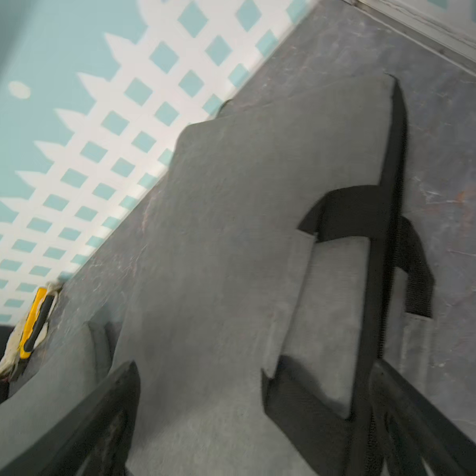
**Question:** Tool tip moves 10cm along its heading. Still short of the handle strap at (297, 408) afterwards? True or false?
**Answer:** false

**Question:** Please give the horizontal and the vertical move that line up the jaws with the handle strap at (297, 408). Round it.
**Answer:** 3cm to the right and 11cm down

